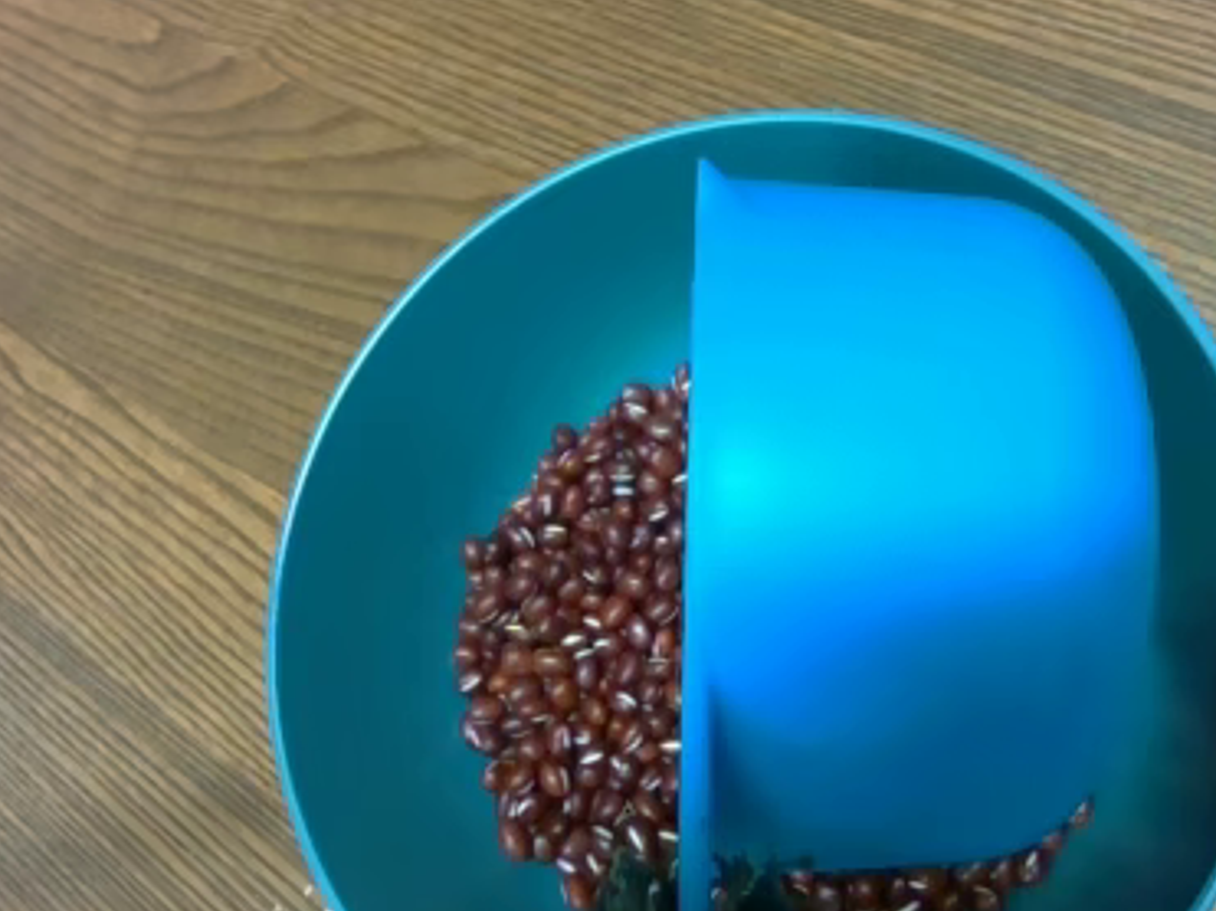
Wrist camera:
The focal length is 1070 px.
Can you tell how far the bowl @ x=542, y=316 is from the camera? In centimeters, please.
Estimated at 21.7cm.
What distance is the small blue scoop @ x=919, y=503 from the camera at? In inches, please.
About 3.5in from the camera.
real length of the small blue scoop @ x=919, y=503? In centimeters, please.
Looks like 6.8cm.
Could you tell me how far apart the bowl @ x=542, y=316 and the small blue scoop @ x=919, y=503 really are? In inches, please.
The distance is about 5.7in.
